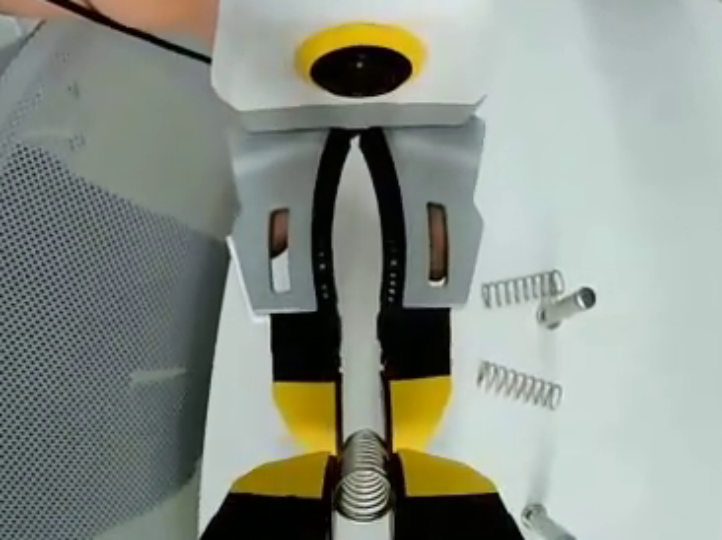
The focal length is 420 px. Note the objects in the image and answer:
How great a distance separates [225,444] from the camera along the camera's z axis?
238 millimetres

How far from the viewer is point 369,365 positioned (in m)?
0.246

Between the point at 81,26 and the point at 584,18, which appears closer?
the point at 81,26

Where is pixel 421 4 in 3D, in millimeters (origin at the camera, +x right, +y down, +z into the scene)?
(12, -50, 67)

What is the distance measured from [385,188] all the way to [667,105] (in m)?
0.333

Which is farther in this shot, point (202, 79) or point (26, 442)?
point (202, 79)

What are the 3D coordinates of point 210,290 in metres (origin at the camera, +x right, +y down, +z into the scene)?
(-0.107, 0.015, 0.284)

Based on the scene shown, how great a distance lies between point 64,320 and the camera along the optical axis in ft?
0.638

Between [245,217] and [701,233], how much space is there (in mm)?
328

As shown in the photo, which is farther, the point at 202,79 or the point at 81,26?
the point at 202,79

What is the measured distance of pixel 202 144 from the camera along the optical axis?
26.9 centimetres

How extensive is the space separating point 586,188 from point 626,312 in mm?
92

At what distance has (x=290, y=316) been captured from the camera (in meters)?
0.129

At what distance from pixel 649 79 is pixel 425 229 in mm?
342

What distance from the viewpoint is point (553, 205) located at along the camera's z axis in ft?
0.868

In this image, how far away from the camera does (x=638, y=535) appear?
0.194 meters

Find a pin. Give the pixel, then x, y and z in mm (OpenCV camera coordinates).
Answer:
[563, 306], at (111, 20, 210)

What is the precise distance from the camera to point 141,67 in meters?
0.218
